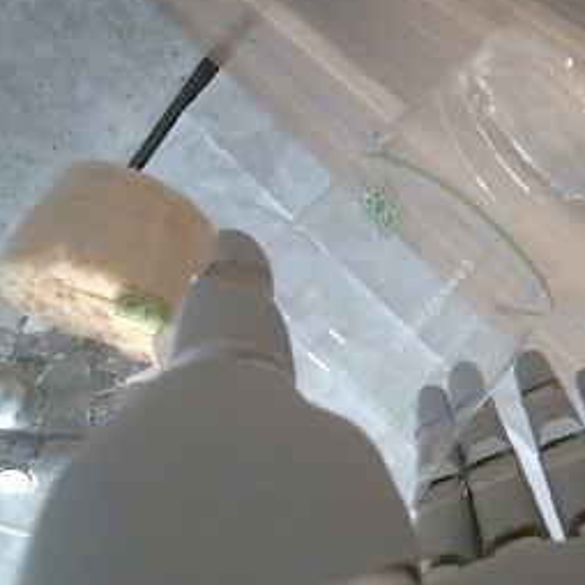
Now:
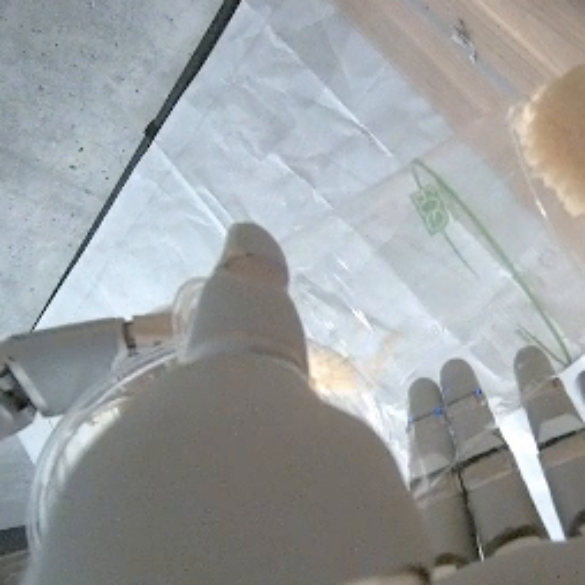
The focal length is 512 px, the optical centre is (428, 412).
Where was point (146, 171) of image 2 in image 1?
hidden
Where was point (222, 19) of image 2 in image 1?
[163, 128]
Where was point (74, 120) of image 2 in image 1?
[5, 218]
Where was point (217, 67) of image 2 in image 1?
[157, 171]
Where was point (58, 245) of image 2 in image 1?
out of view
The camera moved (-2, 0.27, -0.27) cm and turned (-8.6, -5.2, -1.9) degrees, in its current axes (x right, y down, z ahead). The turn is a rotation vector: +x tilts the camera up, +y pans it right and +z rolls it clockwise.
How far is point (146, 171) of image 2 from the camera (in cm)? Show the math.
Same point in image 1: hidden, so can't triangulate
Depth ≈ 85.0 cm
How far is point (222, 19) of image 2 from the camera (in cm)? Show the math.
Same point in image 1: (163, 128)
Lens distortion: small, but non-square pixels can throw off triangulation
Depth ≈ 81.6 cm
